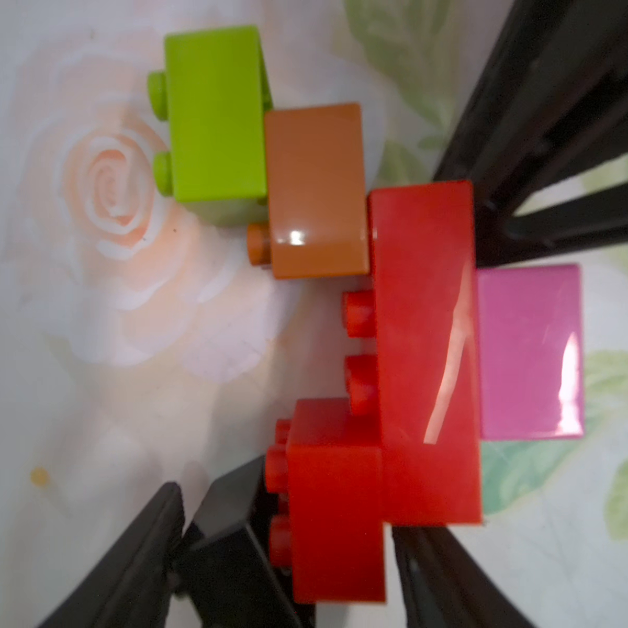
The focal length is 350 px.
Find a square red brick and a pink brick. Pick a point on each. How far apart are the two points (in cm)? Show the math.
Square red brick: at (334, 501), depth ≈ 7.1 cm
Pink brick: at (530, 350), depth ≈ 7.1 cm
Gap in the image plane ≈ 4.9 cm
Depth gap = 7.1 - 7.1 = 0.0 cm
Straight-line distance = √(gap in the image plane² + depth gap²) = √(4.9² + 0.0²) = 4.9 cm
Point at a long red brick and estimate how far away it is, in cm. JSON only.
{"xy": [427, 352], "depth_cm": 7.1}
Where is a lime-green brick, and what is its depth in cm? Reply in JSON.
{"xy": [213, 119], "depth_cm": 7.8}
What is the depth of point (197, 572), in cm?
7.3
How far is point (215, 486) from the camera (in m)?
0.103
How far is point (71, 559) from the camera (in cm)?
11.6
